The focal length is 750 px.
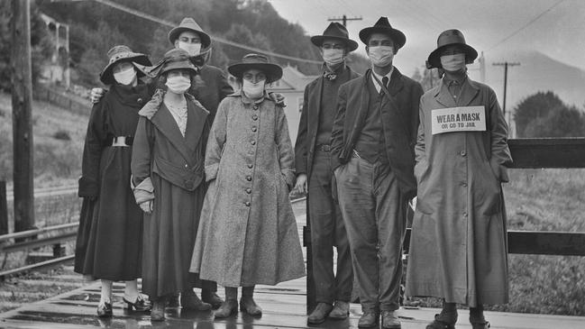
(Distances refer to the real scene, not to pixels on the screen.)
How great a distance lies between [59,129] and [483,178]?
14361 millimetres

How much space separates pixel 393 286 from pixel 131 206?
2.04 meters

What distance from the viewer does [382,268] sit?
194 inches

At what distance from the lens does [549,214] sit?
13.6 meters

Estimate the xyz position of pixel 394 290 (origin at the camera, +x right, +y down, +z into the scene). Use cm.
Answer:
(66, 82, 488)

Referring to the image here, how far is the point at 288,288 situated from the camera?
23.2 ft

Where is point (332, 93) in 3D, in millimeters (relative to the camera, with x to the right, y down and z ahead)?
(280, -503, 5293)

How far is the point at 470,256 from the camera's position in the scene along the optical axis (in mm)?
4617

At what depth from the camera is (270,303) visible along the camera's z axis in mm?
6090

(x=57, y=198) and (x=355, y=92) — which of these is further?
(x=57, y=198)

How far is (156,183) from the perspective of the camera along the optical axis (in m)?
5.43

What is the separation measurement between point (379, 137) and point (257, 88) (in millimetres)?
1016

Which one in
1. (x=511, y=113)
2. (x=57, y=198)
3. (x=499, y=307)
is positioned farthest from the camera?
(x=511, y=113)

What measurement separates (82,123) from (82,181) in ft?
44.0

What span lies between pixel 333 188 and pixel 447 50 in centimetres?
119

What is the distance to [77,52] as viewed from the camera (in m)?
17.5

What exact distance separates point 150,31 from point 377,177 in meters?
13.1

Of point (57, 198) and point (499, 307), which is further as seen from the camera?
point (57, 198)

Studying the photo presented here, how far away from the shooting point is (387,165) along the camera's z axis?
4898mm

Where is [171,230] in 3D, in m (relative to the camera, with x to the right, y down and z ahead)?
(-0.87, 0.47, 5.41)

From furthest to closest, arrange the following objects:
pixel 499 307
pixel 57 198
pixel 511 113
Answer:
pixel 511 113, pixel 57 198, pixel 499 307

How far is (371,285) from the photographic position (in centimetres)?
493

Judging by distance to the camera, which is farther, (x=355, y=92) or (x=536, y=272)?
(x=536, y=272)
